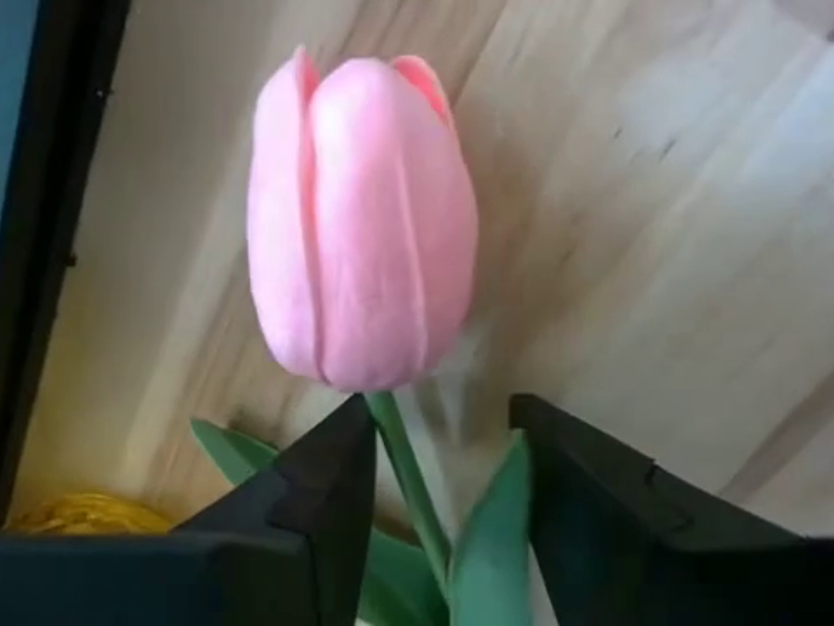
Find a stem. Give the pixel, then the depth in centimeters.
[393, 426], 10 centimeters
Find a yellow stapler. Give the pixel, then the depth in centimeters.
I don't see a yellow stapler.
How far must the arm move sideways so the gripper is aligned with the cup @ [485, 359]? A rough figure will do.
I can't find the cup in this picture.
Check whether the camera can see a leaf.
Yep.
